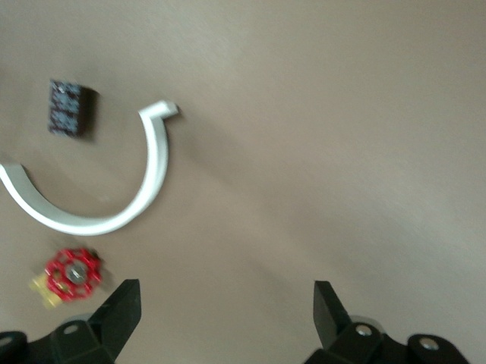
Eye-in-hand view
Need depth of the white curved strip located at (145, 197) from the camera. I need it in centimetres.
26.7 cm.
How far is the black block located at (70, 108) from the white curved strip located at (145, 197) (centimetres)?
10.0 cm.
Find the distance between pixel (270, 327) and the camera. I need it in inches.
12.2 in.
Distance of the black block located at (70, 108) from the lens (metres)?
0.254 m.
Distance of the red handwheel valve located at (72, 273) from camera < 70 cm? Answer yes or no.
Yes.
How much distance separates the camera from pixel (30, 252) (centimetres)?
31.6 cm.
